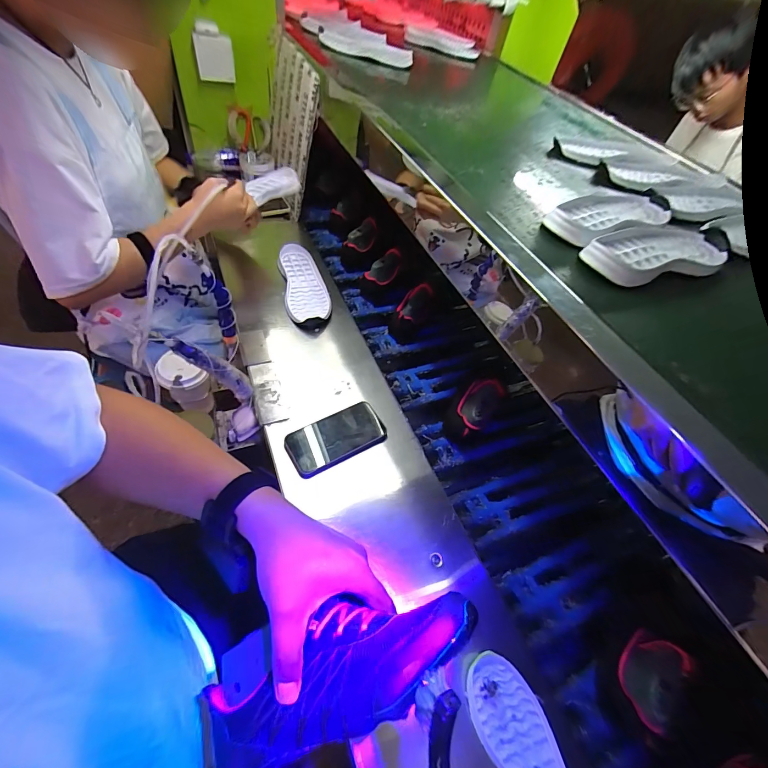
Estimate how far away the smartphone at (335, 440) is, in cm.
61.0
